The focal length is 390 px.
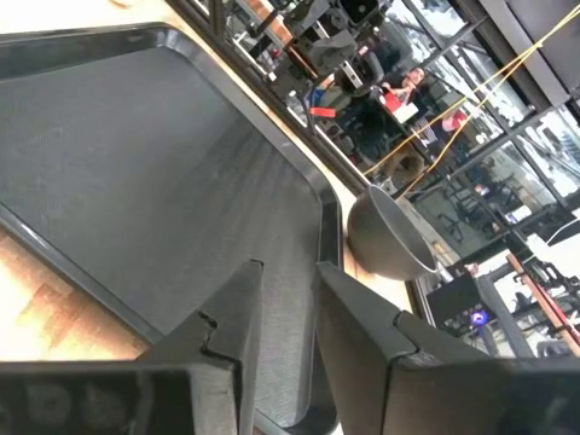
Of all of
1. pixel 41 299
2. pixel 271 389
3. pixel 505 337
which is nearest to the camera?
pixel 41 299

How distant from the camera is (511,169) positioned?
3.25 meters

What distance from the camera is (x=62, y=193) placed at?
0.778ft

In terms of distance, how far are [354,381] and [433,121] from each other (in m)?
3.41

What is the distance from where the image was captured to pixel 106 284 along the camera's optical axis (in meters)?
0.23

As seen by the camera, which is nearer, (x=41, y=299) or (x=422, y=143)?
(x=41, y=299)

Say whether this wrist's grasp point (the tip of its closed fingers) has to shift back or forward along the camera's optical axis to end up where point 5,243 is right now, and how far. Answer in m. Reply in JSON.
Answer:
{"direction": "forward", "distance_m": 0.081}

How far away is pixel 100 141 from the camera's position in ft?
0.97

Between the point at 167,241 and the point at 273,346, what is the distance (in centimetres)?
12.1

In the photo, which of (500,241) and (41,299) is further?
(500,241)

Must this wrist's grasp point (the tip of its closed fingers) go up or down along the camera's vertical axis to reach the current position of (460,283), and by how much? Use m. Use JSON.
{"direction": "down", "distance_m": 0.540}

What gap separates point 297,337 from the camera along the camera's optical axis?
35.1 centimetres

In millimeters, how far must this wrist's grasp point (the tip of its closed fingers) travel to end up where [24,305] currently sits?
151

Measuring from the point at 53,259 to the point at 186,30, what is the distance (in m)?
0.55

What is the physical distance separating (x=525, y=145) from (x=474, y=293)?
122.3 centimetres

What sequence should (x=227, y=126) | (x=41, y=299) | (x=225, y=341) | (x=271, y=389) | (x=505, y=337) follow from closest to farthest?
(x=225, y=341) → (x=41, y=299) → (x=271, y=389) → (x=227, y=126) → (x=505, y=337)

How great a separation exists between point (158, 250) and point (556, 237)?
3.66m

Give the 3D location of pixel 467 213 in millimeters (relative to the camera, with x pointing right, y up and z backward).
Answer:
(1490, 35, -3439)

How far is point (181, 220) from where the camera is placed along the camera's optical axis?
0.32m

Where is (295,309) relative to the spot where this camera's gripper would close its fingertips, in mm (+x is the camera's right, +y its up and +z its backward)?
(3, -69, -264)

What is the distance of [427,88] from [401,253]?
2.97 m

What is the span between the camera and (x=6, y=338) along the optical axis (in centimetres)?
16.6

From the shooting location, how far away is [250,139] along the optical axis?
1.778 ft

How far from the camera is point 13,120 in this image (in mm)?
242

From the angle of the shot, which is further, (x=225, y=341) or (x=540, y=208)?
(x=540, y=208)

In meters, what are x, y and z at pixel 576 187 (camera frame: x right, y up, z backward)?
(2.151, 0.222, -3.107)

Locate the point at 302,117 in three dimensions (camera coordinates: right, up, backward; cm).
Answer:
(2.2, 18.9, -74.9)
